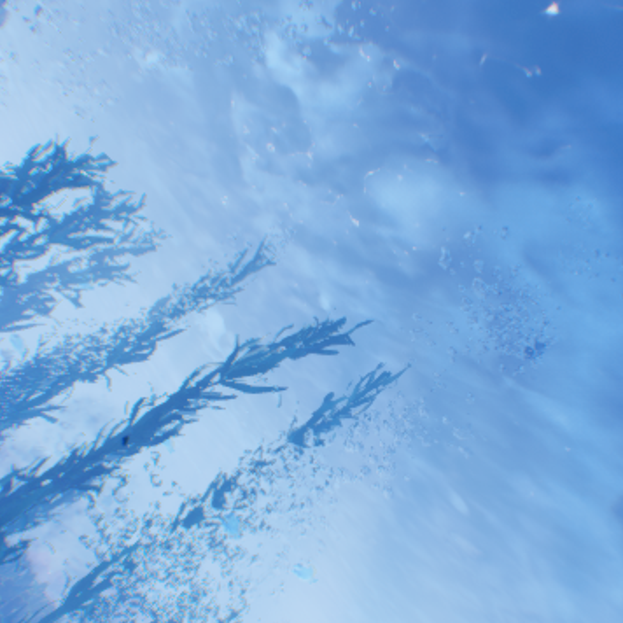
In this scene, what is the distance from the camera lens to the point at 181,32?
19159 mm

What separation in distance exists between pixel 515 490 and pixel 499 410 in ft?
10.3

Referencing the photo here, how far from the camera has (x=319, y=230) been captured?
1810 centimetres

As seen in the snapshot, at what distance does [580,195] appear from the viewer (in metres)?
10.2

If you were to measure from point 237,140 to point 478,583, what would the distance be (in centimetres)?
1906

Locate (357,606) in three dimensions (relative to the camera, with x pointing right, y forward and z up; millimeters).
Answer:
(3489, 39080, -21998)

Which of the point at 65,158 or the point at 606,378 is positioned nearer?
the point at 65,158

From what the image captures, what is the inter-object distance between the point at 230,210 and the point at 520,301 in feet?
43.8

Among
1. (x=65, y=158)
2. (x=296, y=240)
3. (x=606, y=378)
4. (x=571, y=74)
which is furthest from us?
(x=296, y=240)

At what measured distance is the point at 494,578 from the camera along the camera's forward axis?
19.9 meters

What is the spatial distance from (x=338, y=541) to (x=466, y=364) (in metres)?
23.4

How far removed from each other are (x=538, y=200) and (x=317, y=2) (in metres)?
6.81

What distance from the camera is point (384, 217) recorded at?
15.2 metres

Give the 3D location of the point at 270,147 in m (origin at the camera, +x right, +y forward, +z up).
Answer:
(-1.14, 18.14, 4.86)

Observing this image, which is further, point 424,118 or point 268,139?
point 268,139

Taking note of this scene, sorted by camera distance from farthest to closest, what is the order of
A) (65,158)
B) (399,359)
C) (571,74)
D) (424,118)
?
1. (399,359)
2. (424,118)
3. (571,74)
4. (65,158)

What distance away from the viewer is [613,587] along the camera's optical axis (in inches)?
566

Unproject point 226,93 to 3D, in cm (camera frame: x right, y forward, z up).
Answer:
(-248, 1871, 658)

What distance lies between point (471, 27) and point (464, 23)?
0.17 meters

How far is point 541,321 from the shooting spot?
12.2 metres

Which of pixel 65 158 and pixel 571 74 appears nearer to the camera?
pixel 65 158

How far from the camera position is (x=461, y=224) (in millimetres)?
12973

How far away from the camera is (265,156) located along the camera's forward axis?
18.6m
